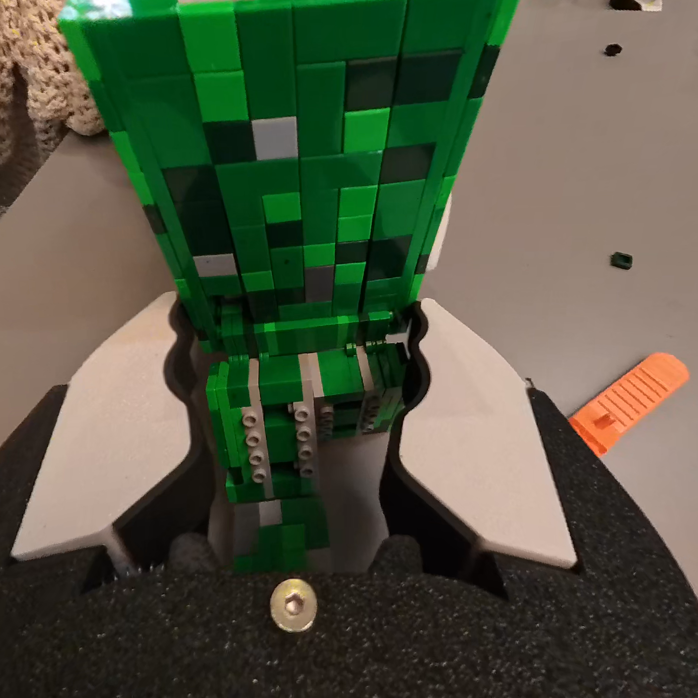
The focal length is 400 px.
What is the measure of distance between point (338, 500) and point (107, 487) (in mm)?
107

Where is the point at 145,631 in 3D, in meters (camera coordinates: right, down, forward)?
(-0.024, 0.033, 0.046)

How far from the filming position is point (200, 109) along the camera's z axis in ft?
0.198

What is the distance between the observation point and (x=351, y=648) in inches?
1.90

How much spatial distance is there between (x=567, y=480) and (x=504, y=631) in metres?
0.032

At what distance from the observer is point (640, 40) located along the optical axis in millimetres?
342

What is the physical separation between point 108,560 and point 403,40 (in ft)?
0.295

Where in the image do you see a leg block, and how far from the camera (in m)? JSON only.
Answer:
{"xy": [275, 444], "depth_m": 0.126}

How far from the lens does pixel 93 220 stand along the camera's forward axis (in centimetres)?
21.9

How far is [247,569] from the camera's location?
0.129 meters

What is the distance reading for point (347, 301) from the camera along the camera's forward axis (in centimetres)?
10.9

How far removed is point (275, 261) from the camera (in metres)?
0.092

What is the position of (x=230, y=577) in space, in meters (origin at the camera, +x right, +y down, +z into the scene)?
(-0.016, 0.030, 0.053)

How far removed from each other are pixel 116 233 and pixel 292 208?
0.615ft

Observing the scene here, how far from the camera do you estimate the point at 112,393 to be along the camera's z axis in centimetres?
8.0
